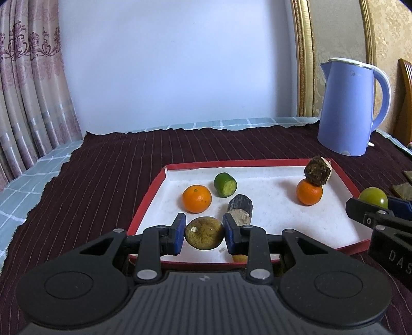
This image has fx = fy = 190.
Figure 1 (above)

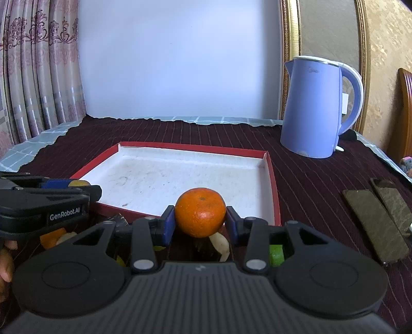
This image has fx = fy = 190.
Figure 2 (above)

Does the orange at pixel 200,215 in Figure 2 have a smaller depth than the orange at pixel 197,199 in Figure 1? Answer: yep
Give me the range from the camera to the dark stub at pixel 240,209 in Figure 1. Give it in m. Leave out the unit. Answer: 0.229
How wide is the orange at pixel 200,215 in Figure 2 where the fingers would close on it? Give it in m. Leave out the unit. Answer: 0.035
